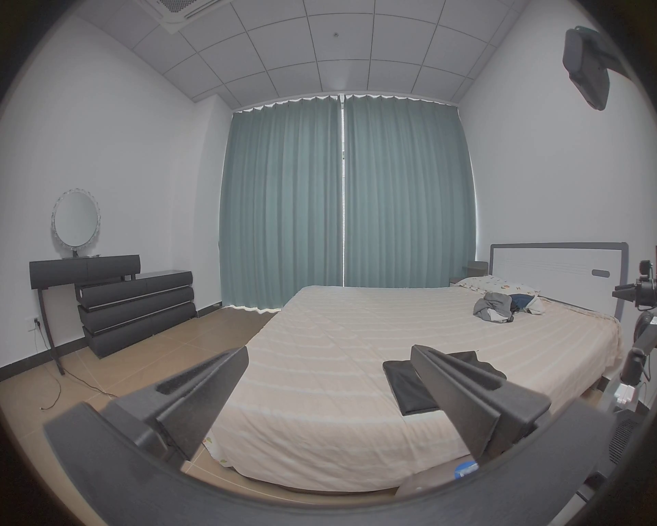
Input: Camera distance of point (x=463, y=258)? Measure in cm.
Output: 189.1 centimetres
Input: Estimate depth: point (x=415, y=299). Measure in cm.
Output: 123.5 centimetres
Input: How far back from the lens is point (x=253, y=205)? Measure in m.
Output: 2.080 metres
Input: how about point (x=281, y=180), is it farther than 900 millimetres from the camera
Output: yes
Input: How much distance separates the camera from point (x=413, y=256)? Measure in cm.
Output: 193.5 centimetres
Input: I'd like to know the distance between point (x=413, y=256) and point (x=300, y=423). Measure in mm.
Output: 1991 millimetres
